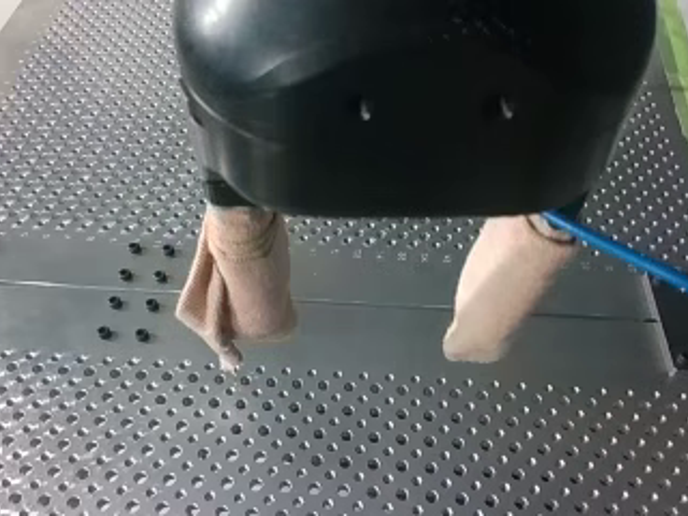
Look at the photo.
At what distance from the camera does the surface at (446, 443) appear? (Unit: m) Approximately 0.464 m
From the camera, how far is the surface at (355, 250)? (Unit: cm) Approximately 58.3 cm
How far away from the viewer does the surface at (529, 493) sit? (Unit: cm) Approximately 44.2 cm
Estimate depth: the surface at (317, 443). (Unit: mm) Approximately 463 mm
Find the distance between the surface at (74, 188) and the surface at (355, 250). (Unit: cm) Approximately 28.0 cm
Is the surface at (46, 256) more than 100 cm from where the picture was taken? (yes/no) No
